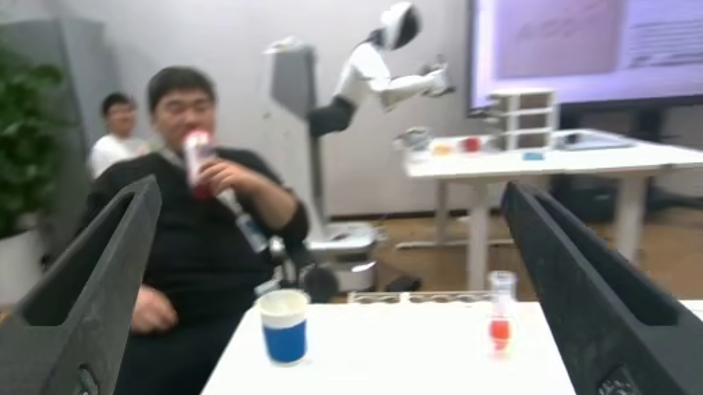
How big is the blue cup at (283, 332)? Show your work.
Physical size ≈ 10.5 cm
Edges: (283, 290), (283, 363)
Size in the image = 363 - 290 = 73 px
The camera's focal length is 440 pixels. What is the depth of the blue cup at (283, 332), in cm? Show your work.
Distance = focal length * physical size / size in the image = 440 * 10.5 / 73 = 63.3 cm
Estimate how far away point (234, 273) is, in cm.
108.7
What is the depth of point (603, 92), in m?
2.84
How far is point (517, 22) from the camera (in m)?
2.81
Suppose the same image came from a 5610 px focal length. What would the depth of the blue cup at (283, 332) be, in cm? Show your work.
Distance = focal length * physical size / size in the image = 5610 * 10.5 / 73 = 806.9 cm
